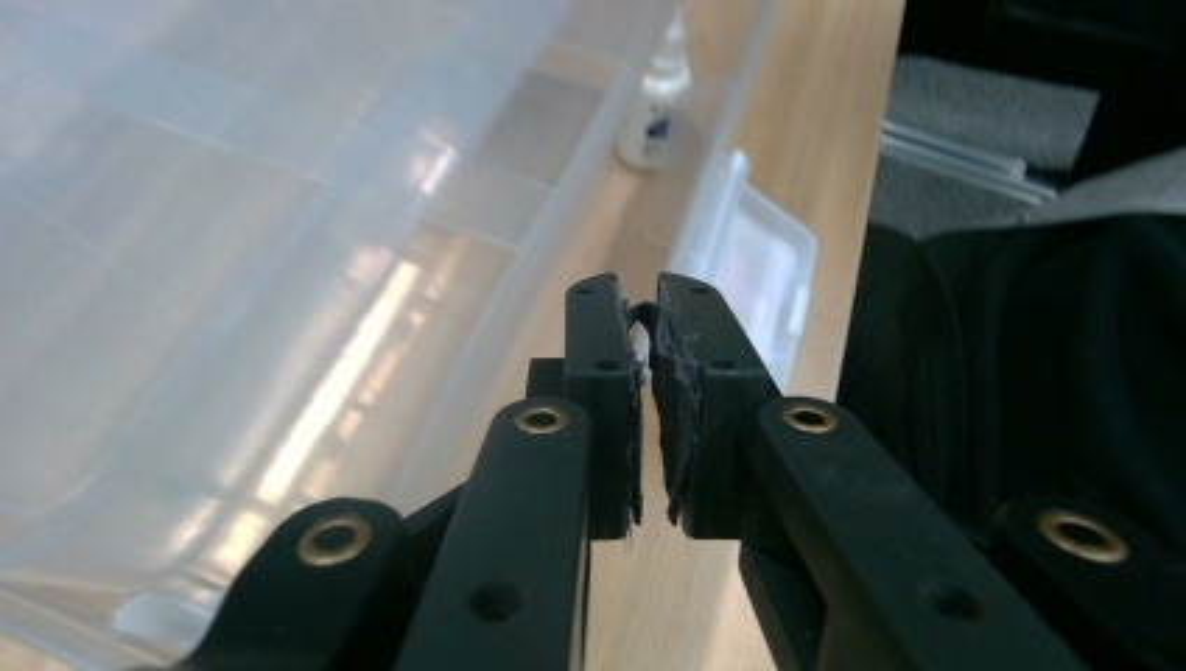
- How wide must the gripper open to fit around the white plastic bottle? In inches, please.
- 0.8 inches.
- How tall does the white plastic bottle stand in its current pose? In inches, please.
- 2.6 inches.
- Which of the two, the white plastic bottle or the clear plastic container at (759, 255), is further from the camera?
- The white plastic bottle.
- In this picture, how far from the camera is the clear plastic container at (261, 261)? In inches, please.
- 11.2 inches.
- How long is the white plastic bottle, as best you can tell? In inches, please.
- 2.5 inches.
